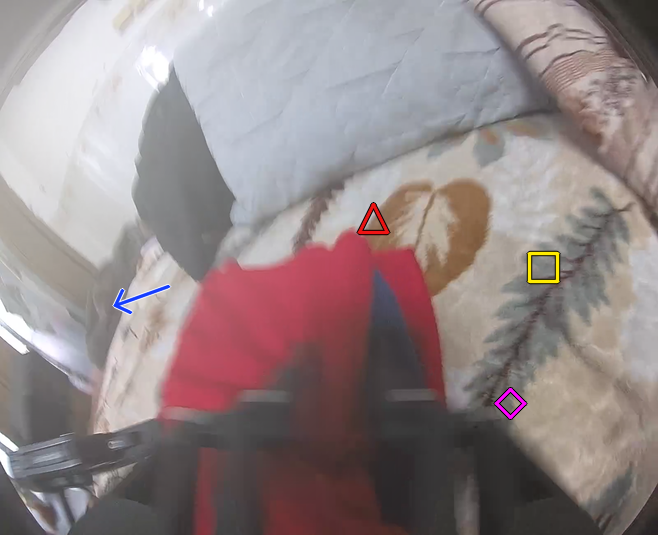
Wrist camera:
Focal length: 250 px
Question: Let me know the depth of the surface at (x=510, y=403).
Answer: About 99 mm

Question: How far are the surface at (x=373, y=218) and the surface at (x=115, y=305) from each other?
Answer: About 741 mm

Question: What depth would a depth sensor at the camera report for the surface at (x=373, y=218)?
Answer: About 225 mm

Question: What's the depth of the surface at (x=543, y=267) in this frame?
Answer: About 119 mm

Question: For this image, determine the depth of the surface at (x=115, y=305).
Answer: About 528 mm

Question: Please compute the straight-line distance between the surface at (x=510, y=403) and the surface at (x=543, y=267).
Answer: About 85 mm

